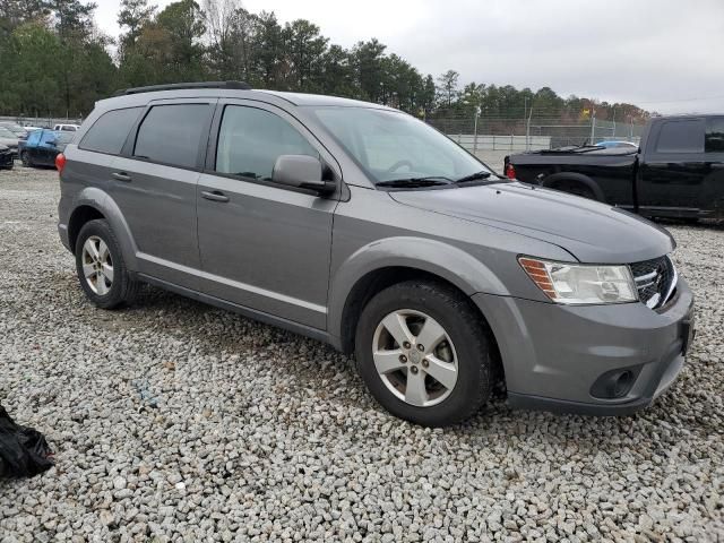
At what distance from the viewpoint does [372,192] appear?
10.5ft

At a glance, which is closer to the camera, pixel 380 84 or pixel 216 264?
pixel 216 264

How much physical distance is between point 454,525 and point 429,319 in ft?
3.12

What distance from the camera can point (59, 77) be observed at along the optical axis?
4359cm

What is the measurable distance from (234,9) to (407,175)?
2930 inches

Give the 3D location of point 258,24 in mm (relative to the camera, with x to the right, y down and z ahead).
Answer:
(-11846, -28289, 68812)

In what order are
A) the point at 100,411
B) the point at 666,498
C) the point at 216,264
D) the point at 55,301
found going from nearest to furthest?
the point at 666,498
the point at 100,411
the point at 216,264
the point at 55,301

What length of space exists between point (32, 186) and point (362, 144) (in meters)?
14.5

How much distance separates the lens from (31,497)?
2.50 m

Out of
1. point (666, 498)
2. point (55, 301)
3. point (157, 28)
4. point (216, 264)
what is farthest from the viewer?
point (157, 28)

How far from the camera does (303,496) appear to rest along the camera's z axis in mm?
2574

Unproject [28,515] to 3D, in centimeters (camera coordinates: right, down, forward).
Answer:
(-133, 98, 241)

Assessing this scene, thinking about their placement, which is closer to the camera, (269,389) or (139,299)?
(269,389)

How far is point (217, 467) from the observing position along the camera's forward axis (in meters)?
2.75

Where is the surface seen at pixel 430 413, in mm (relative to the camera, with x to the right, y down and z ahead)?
(346, 718, 3039)

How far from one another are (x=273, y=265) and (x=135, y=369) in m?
1.14

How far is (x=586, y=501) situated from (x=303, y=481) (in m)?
1.22

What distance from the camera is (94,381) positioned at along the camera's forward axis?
3.59 metres

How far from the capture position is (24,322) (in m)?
4.59

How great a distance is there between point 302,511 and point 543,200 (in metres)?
2.05

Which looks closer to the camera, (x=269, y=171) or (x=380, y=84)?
(x=269, y=171)

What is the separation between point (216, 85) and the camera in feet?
13.6

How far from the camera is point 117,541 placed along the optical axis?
2307 millimetres
